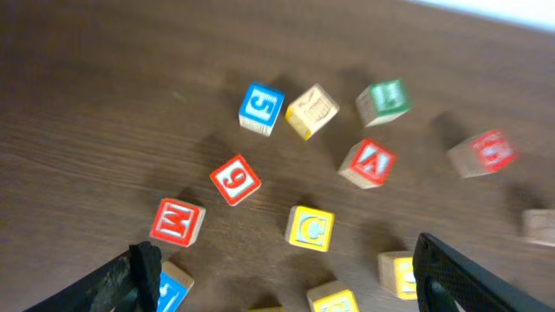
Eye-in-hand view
> how far away is the wooden block @ x=263, y=102 from the camera in this shot
[cm] Reply in plain English.
Maybe 23.9 centimetres.
> Can you estimate how wide the wooden block @ x=263, y=102 actually is? [cm] Reply in plain English.
I'd say 3.1 centimetres.
> To pick up the wood block @ x=310, y=221, how wide is it across? [cm] Reply in plain English.
About 3.4 centimetres across.
